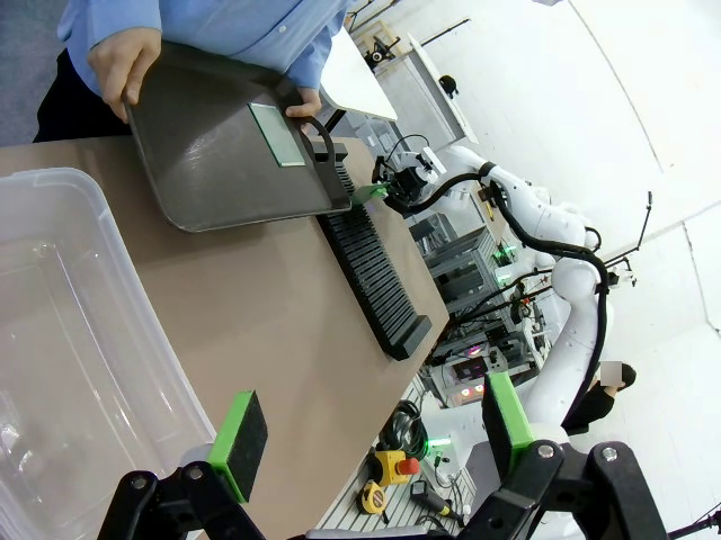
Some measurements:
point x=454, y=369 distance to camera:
294 centimetres
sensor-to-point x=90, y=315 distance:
36 centimetres
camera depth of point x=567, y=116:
350 centimetres
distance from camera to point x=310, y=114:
74 centimetres
